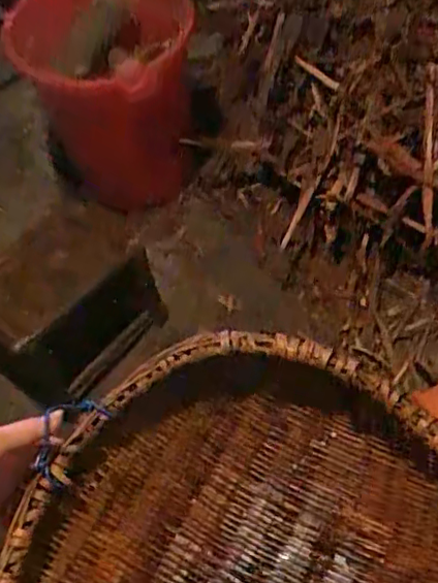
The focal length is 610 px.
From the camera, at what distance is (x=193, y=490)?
55.3cm

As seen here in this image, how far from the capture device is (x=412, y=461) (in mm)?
513

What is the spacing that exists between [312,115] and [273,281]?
1.366ft

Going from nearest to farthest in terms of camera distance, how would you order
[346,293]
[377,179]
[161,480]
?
1. [161,480]
2. [377,179]
3. [346,293]

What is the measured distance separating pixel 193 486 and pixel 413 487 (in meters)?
0.20

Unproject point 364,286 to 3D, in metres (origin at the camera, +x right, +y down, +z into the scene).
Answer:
(0.333, -0.010, 1.410)

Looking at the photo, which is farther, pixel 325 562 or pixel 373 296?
pixel 373 296

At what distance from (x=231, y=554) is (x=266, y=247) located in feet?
3.20

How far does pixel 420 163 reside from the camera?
1.22m

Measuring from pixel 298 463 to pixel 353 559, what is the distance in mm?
100

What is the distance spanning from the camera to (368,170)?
1304mm

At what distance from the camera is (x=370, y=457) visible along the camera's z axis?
0.54m

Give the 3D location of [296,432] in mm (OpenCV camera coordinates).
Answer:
(75, 135, 572)

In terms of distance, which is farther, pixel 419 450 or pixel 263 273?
pixel 263 273

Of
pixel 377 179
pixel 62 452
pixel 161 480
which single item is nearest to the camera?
pixel 62 452

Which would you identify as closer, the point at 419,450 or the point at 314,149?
the point at 419,450

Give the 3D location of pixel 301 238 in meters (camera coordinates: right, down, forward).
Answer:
(0.199, -0.123, 1.502)

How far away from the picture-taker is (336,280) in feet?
4.84

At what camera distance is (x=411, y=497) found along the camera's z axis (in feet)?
1.66

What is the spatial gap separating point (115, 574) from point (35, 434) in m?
0.14

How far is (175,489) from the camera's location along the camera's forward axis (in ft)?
1.80

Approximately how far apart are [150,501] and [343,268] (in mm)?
1025

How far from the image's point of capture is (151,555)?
0.52 m
